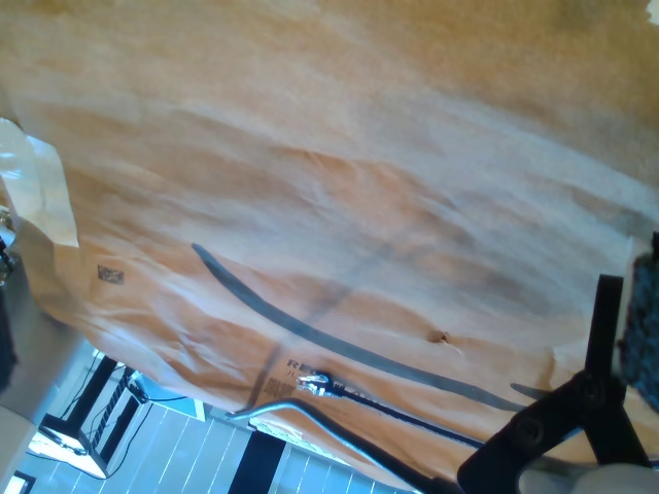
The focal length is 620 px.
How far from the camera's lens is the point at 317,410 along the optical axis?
21.47 inches

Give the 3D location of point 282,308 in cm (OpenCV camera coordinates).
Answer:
(-2.9, 3.8, 41.3)

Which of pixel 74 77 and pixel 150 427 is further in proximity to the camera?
pixel 150 427

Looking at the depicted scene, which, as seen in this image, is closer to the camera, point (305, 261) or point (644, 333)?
point (644, 333)

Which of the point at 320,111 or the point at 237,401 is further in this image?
the point at 237,401

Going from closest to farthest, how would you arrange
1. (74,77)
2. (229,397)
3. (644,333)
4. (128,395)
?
(644,333) → (74,77) → (229,397) → (128,395)

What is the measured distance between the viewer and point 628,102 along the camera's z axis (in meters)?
0.186

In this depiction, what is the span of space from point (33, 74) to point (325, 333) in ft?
0.789

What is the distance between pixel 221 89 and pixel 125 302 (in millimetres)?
295

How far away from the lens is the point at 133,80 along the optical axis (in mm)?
250

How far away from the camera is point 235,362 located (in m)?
0.523

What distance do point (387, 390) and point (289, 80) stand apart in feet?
1.047

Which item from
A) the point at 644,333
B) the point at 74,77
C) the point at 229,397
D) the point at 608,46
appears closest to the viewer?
the point at 644,333

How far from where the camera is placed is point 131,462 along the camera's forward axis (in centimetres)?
258.1

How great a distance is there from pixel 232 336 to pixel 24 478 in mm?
1852

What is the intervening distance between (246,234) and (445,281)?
4.31 inches

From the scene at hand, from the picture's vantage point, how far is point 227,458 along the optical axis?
8.877 feet

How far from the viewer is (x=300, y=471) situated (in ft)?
9.324

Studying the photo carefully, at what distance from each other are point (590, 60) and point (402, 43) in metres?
0.053

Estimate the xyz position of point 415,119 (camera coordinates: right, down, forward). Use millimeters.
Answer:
(30, -44, 210)

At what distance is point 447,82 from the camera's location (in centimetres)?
19.9

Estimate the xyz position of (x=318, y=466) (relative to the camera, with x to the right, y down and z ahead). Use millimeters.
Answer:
(-39, 985, 2876)

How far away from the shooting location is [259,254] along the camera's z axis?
359 mm
